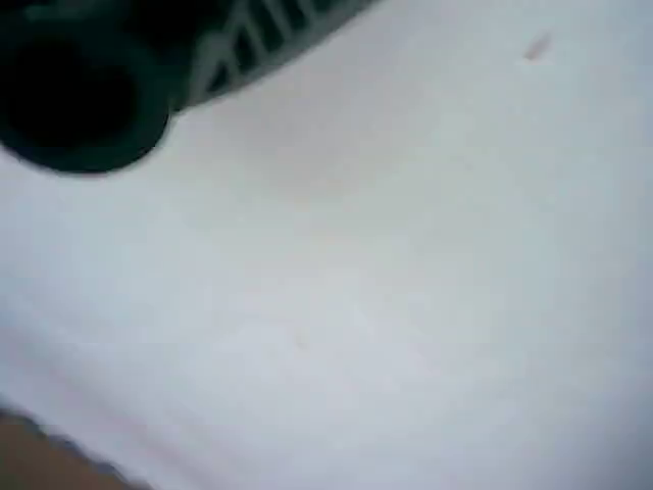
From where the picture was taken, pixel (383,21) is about 12 cm away.
